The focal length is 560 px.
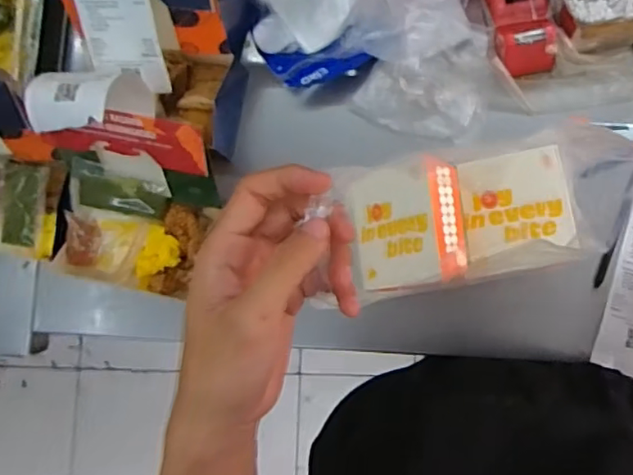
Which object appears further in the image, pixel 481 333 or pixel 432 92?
pixel 481 333

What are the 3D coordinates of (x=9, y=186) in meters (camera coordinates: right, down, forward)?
(-0.334, -0.062, 0.703)

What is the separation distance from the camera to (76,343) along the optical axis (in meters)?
1.847

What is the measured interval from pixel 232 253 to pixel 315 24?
1.398 feet

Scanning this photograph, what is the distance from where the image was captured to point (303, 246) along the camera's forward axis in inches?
11.82

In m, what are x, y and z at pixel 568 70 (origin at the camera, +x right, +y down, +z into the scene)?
(0.285, -0.189, 0.580)

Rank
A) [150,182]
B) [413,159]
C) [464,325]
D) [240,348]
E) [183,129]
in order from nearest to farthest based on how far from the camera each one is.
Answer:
[240,348] < [413,159] < [183,129] < [150,182] < [464,325]

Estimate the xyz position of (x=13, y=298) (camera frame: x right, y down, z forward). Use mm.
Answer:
(-349, 68, 755)

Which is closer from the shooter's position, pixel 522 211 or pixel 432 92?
pixel 522 211

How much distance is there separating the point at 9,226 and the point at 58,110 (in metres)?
0.198

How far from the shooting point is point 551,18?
540 millimetres

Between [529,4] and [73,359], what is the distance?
1.674 meters

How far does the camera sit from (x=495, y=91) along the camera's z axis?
1.938ft

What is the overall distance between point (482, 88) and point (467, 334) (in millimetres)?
300

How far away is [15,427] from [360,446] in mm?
1663

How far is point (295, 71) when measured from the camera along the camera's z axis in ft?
2.060

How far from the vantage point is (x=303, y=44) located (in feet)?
2.155

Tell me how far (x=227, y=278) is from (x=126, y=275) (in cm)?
38.8

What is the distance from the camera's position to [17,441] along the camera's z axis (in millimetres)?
1860

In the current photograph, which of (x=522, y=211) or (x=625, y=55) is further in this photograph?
(x=625, y=55)

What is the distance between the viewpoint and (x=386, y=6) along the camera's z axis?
596 mm

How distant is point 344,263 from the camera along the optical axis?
0.327m

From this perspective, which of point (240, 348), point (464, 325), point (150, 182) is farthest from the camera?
point (464, 325)
